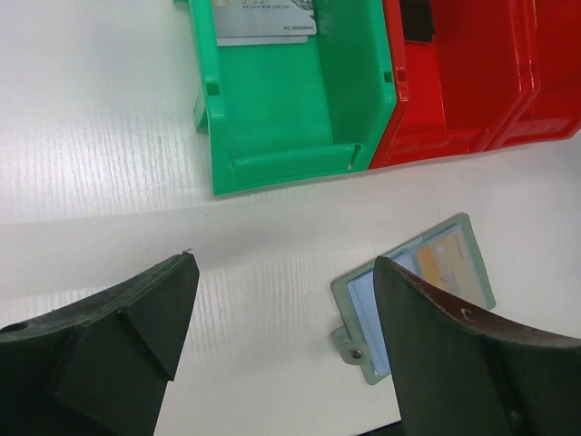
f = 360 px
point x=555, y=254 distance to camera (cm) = 39.5
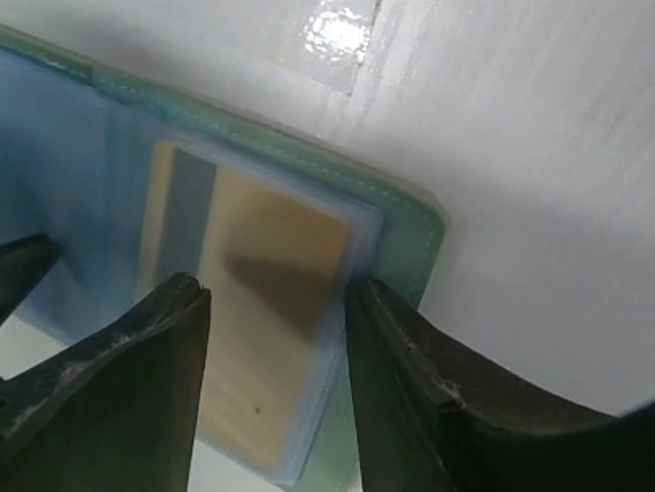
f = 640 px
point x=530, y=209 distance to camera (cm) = 13.5
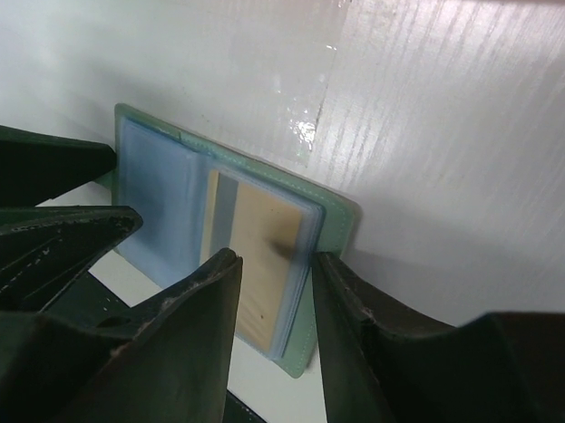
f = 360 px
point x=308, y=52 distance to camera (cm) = 13.9
